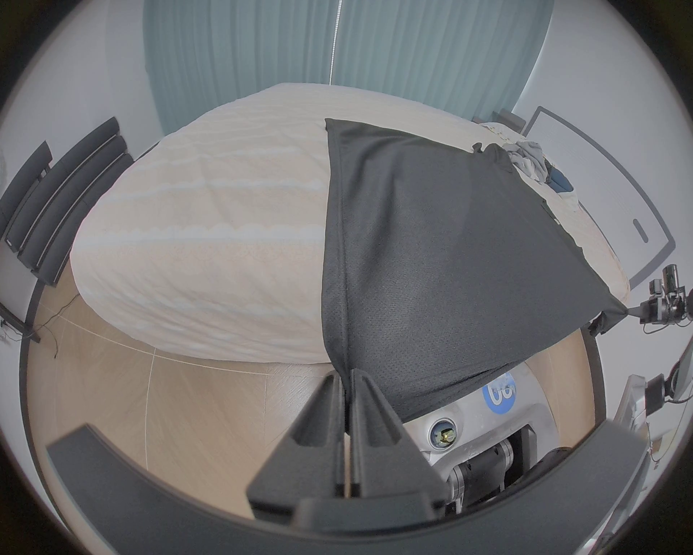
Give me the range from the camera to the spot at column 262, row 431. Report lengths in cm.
Maybe 37.1 cm.
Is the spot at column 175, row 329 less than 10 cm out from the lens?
no
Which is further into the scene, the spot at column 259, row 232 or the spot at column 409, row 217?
The spot at column 409, row 217, it's more distant.
